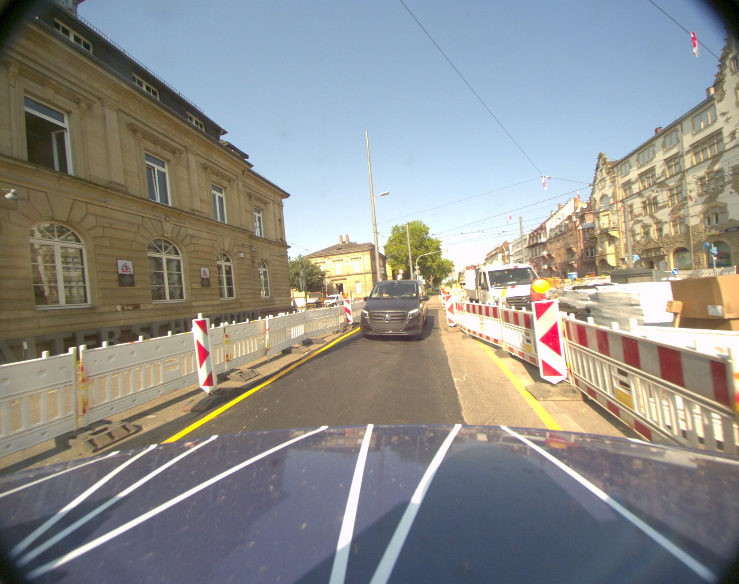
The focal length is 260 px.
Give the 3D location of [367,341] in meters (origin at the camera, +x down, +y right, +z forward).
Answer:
(1.43, -0.09, 7.98)

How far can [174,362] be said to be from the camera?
423cm

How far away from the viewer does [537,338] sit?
11.7ft

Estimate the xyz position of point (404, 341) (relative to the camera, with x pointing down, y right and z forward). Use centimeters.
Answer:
(146, 107, 817)

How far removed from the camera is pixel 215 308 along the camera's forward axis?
13.6 m

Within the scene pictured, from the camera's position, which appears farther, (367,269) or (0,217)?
(367,269)

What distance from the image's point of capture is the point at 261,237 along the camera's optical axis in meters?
19.0

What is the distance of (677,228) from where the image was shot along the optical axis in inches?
1260

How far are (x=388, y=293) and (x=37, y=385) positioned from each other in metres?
8.45

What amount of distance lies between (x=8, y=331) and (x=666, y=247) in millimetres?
55291

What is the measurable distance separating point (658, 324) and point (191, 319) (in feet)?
49.8

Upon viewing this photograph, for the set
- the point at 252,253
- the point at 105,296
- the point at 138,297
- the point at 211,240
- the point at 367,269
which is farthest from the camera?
the point at 367,269

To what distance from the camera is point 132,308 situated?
9.89 m

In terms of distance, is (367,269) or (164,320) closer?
(164,320)

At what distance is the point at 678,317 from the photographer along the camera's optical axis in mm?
2910

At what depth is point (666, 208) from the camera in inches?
1302

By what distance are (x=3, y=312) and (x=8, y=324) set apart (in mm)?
347

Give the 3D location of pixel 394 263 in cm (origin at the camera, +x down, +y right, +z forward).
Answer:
(-698, 519, 5803)

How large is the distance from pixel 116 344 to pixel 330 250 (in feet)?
141

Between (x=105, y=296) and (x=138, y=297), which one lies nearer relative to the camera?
(x=105, y=296)

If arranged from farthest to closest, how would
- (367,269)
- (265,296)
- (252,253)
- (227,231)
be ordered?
(367,269)
(265,296)
(252,253)
(227,231)

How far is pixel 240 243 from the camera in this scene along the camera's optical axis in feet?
51.5

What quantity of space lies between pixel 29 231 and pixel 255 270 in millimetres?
10169
